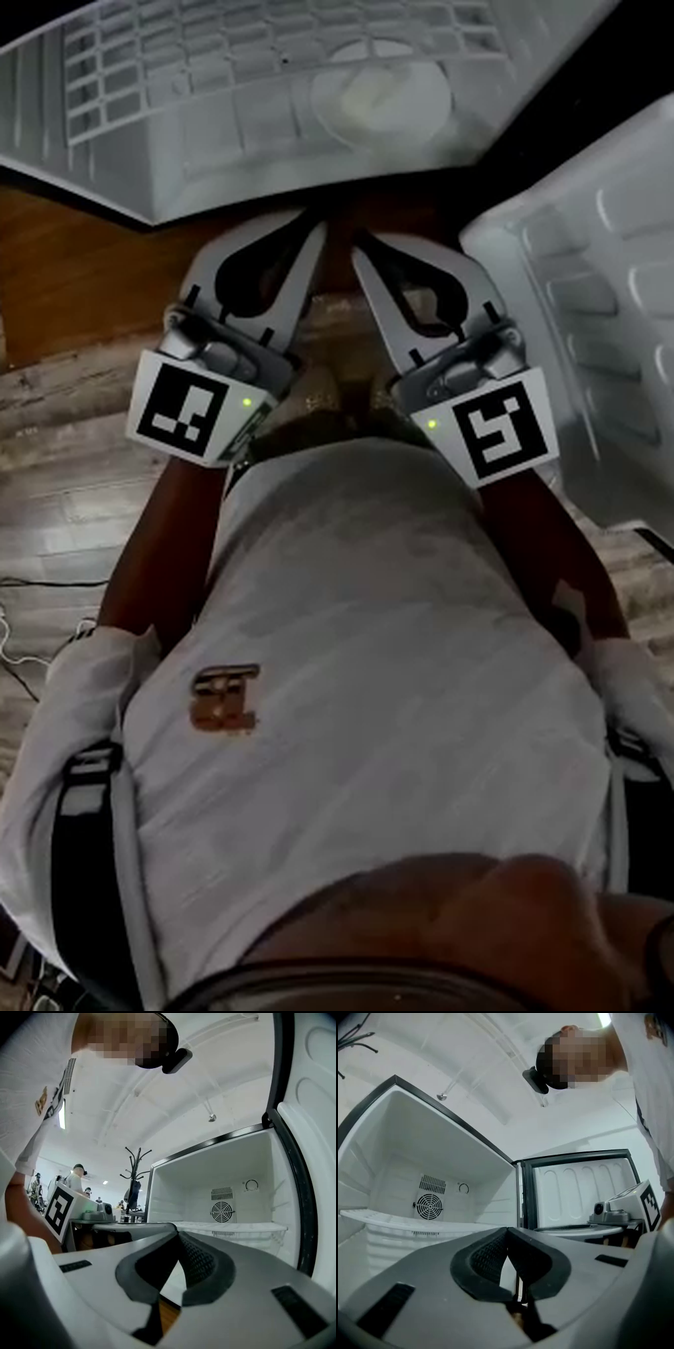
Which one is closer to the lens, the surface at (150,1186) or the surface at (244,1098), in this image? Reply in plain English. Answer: That would be the surface at (150,1186).
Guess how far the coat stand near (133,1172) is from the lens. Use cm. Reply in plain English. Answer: That's 128 centimeters.
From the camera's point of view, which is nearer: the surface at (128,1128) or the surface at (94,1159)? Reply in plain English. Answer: The surface at (128,1128) is closer to the camera.
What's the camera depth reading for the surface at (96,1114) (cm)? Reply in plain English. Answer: I'd say 262 centimeters.
